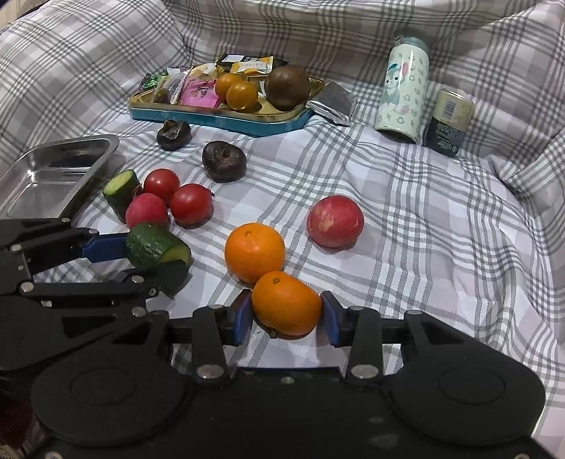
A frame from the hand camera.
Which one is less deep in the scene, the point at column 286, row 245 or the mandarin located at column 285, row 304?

the mandarin located at column 285, row 304

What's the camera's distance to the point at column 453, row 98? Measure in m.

about 0.274 metres

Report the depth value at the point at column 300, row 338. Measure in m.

about 0.158 metres

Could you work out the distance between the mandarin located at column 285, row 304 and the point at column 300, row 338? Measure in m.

about 0.050 metres

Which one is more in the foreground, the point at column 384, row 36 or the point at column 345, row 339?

the point at column 345, row 339

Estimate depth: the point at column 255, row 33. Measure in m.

about 0.400 metres

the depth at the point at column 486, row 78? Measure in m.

about 0.254 metres

